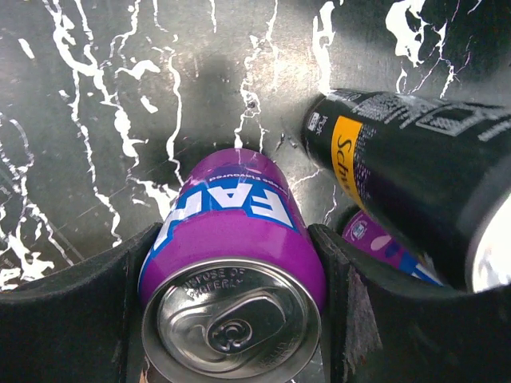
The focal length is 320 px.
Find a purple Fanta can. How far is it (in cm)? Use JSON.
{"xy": [233, 283], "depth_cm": 9.0}
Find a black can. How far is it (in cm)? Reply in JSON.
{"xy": [423, 163], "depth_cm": 9.6}
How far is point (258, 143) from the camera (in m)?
0.203
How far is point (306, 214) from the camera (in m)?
0.224
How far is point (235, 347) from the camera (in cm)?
9.7
